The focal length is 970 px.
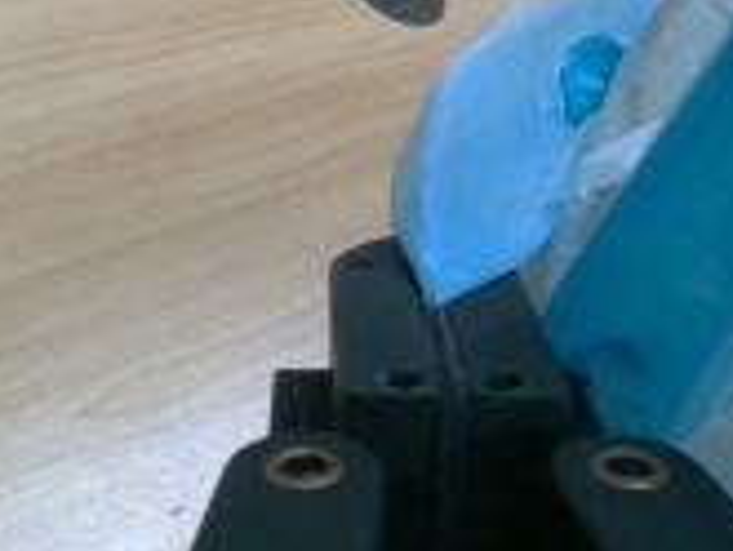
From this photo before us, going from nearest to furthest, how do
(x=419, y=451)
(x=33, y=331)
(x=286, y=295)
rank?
(x=419, y=451) < (x=33, y=331) < (x=286, y=295)

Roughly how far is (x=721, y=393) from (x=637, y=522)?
1.37 inches

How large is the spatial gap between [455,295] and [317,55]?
30.7cm

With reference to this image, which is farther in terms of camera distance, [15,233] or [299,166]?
[299,166]

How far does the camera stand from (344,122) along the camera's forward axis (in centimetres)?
37.9

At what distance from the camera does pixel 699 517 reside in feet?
0.222

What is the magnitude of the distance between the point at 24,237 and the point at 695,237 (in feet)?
0.782

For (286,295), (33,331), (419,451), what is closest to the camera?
(419,451)

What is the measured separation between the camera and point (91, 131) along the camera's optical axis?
0.326 m

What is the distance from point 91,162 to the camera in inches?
12.52

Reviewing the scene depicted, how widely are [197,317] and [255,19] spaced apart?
14.5 cm

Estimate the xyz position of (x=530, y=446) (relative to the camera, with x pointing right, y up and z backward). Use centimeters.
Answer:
(1.4, -1.5, -8.3)

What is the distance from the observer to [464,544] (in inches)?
3.37

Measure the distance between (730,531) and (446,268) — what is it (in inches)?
1.75

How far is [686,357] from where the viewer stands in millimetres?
99

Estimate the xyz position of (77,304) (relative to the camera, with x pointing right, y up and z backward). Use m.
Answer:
(-0.086, -0.009, -0.288)

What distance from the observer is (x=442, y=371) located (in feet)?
0.286

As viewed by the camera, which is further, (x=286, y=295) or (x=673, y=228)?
(x=286, y=295)

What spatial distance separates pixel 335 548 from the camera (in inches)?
2.54

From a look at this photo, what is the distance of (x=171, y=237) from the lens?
1.033ft

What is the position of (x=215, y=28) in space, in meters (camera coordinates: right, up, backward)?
(-0.058, 0.094, -0.378)
